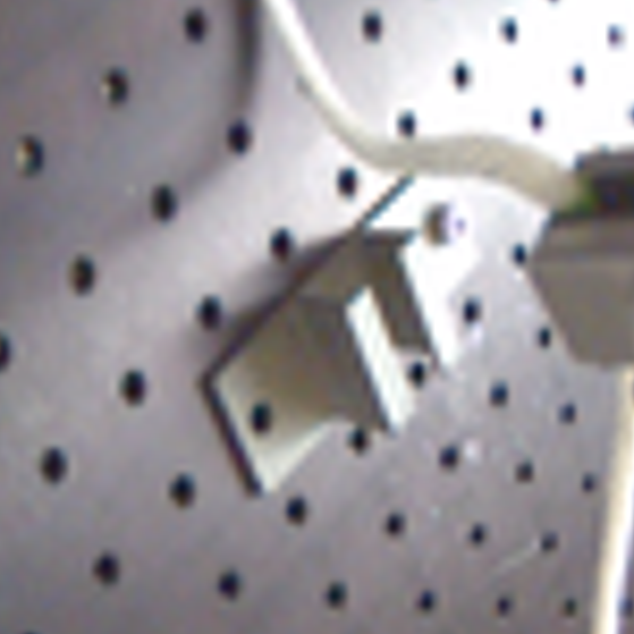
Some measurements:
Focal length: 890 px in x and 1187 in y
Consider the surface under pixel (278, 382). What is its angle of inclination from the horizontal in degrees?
0
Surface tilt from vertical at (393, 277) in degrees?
2
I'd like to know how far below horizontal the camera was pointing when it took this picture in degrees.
57
